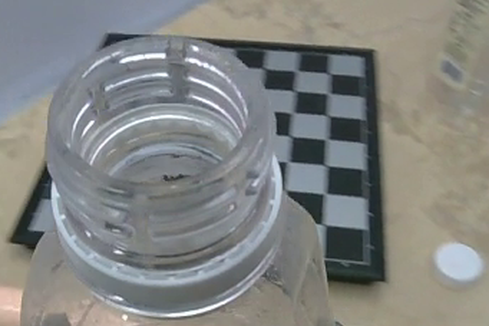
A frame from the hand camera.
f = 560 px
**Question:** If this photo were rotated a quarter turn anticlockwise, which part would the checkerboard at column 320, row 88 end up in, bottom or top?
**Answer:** top

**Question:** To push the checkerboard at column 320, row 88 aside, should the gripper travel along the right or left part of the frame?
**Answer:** right

